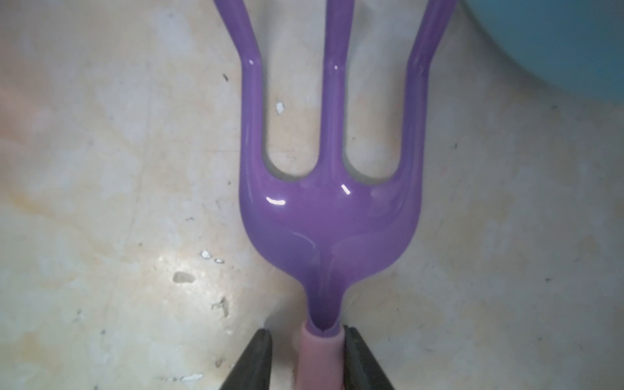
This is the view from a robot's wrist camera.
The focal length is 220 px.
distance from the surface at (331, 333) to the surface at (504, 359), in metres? Estimated: 0.090 metres.
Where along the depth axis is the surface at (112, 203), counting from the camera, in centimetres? Roughly 8.8 centimetres from the viewpoint.
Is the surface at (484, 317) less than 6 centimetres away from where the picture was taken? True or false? False
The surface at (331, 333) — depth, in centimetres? Around 8.1 centimetres.
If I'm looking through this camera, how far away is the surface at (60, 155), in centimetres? I'd estimate 8.6 centimetres.
